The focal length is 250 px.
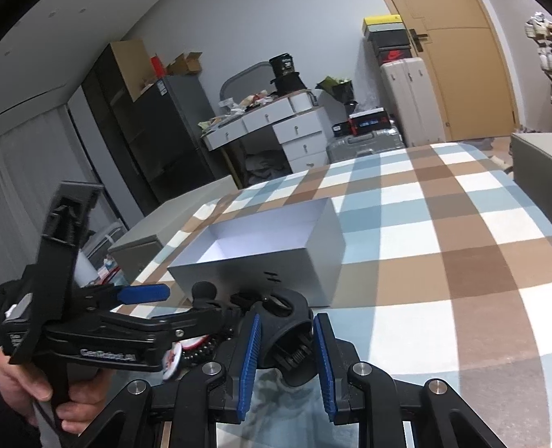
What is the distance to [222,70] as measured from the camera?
6.795ft

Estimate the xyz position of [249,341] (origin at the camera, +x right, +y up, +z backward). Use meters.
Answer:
(-0.011, -0.046, -0.090)

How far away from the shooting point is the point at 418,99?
4.192 ft

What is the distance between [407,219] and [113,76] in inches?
117.75

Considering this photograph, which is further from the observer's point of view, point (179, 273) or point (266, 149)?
point (266, 149)

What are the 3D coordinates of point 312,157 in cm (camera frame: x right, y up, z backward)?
(26.4, 49.3, -181.7)

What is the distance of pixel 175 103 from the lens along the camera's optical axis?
74.04 inches

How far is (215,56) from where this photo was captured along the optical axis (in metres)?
2.006

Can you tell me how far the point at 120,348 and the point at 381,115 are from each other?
1536mm

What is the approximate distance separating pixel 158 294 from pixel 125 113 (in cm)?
272.4

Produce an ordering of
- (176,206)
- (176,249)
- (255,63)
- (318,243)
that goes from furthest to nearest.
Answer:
(255,63) → (176,206) → (176,249) → (318,243)

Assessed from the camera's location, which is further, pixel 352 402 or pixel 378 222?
pixel 378 222

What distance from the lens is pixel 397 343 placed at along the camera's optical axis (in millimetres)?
148

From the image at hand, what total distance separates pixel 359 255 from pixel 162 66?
2.725m

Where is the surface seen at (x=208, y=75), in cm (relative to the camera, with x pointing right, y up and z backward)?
(-67.0, 148.8, -213.7)

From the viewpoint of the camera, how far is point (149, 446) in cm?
4.4

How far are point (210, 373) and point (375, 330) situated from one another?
14.2 centimetres

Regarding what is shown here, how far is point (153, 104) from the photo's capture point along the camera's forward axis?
1.930m

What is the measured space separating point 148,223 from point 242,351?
0.808m

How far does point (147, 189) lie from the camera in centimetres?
259.9

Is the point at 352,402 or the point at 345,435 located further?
the point at 345,435

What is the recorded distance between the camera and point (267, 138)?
2.261 metres

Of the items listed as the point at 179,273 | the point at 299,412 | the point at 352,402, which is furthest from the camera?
the point at 179,273
